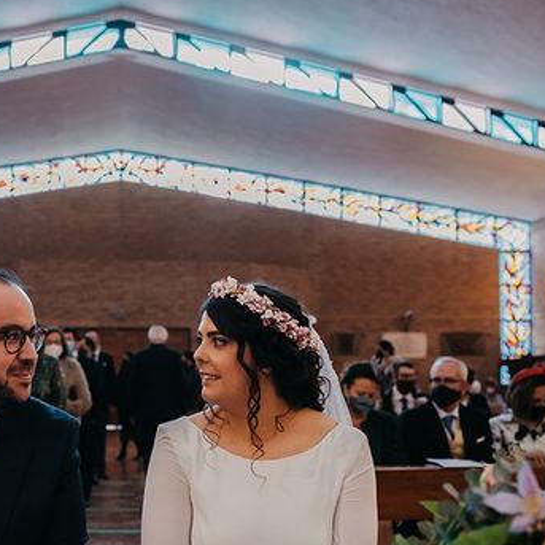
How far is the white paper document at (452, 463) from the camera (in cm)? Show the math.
Endpoints: (426, 463), (486, 464)
True size ≈ 26.5 cm
Size in pixels = √((486 − 426)² + (464 − 463)²) = 60 px
Focal length ≈ 800 px
Depth = focal length × true size / size in pixels = 800 × 26.5 / 60 = 353.3 cm
